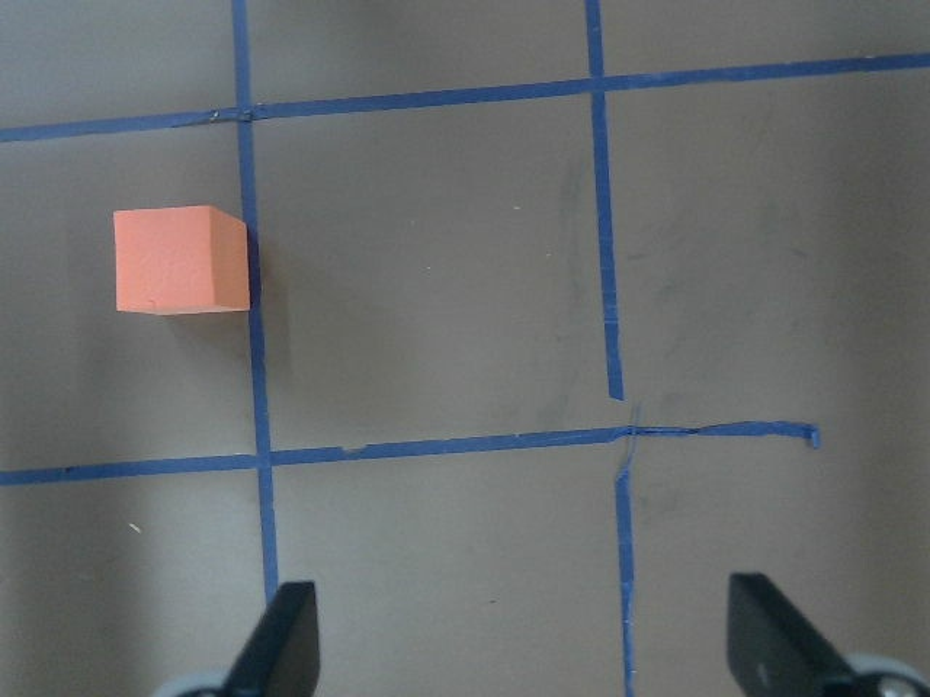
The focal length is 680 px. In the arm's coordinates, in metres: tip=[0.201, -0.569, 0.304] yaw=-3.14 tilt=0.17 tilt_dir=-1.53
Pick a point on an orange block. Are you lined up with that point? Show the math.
Orange block: pixel (182, 257)
Spot straight below the gripper: (494, 462)
Gap right in the picture ≈ -0.187 m
Gap up in the picture ≈ 0.133 m
Picture right, in the arm's axes = (cos(yaw), sin(yaw)) = (cos(-3.14), sin(-3.14)) = (-1.000, -0.002)
Picture up, in the arm's axes = (-sin(yaw), cos(yaw)) = (0.002, -1.000)
Move = gap right × picture right + gap up × picture up = -0.187 × (-1.000, -0.002) + 0.133 × (0.002, -1.000) = (0.187, -0.133) m
New position = tip + move = (0.201, -0.569) + (0.187, -0.133) = (0.388, -0.702) m
Length of the move = √(0.187² + (-0.133)²) = 0.229 m
Lined up (within 0.02 m)? 0.229 ≥ 0.02, so no
